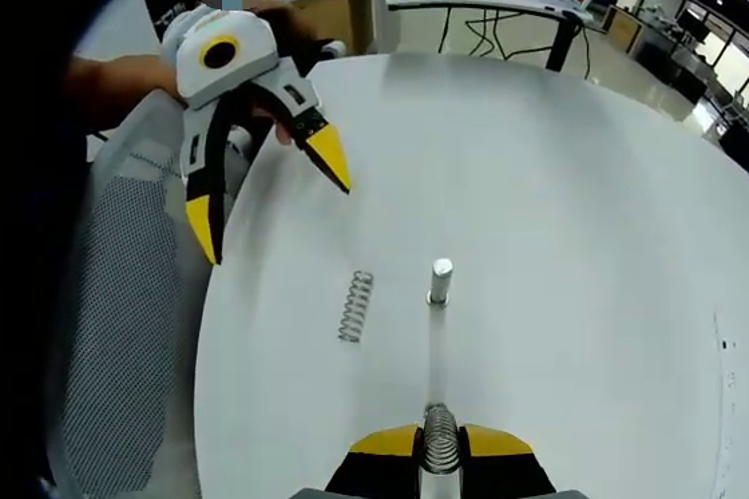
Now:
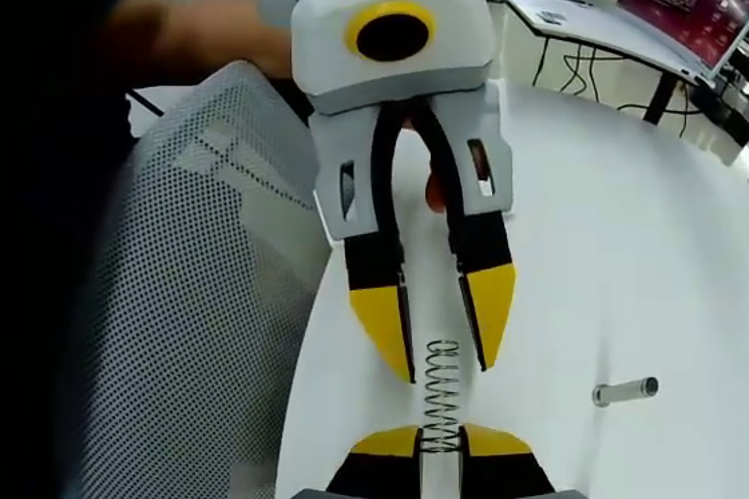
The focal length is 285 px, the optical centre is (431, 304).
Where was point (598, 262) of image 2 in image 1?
[439, 185]
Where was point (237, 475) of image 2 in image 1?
[170, 406]
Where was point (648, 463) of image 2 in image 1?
[512, 368]
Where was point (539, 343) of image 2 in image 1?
[373, 256]
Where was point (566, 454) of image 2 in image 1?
[404, 352]
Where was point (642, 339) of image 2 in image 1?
[488, 245]
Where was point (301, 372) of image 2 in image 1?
[206, 309]
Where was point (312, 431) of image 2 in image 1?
[212, 352]
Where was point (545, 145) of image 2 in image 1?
[407, 101]
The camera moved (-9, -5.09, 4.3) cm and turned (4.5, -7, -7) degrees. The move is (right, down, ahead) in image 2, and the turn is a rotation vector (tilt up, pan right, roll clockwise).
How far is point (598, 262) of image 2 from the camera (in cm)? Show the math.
Match in image 1: (439, 185)
Lens distortion: too large to triangulate
Depth by eye ≈ 20.7 cm
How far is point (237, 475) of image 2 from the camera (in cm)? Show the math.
Match in image 1: (170, 406)
Lens distortion: too large to triangulate
Depth by eye ≈ 15.3 cm
